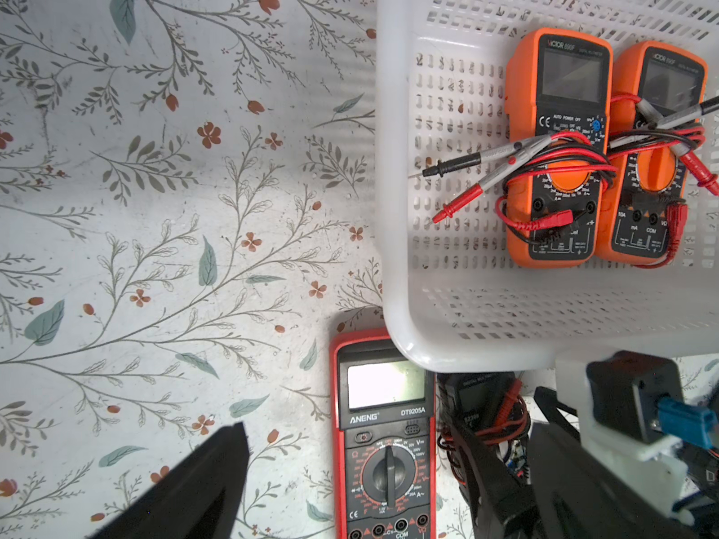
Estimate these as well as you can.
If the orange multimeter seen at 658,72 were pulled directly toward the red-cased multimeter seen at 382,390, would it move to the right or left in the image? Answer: left
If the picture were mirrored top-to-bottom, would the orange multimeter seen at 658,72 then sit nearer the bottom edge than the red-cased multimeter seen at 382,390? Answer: yes
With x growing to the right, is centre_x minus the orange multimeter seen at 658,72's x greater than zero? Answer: no
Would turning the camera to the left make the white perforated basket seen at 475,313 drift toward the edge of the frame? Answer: yes
